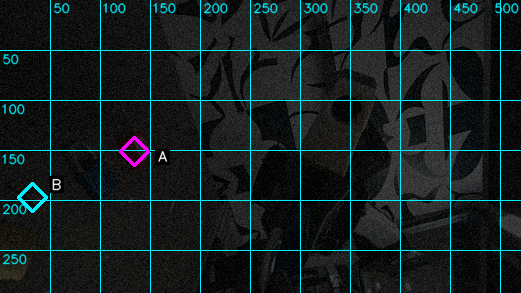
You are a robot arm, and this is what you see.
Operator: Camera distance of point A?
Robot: ~31.3 centimetres
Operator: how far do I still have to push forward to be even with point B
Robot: ~9.5 centimetres
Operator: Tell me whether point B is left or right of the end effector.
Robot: left
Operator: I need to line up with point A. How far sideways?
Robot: left 18.0 centimetres
